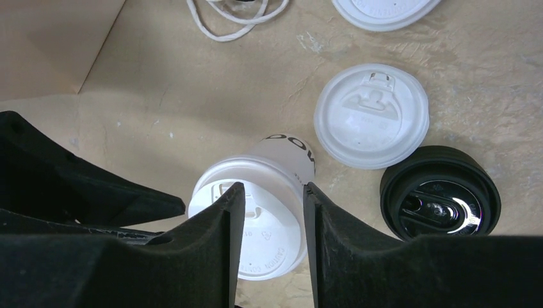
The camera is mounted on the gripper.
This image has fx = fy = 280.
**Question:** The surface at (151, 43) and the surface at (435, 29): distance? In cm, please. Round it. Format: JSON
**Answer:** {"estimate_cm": 26}

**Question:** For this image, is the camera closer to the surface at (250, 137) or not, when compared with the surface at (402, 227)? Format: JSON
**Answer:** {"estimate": false}

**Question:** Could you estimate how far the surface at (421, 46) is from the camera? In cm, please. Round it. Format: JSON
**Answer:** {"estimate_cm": 22}

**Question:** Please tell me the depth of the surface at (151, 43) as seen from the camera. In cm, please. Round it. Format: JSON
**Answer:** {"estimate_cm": 28}

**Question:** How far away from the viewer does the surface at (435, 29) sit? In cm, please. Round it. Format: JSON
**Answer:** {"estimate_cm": 21}

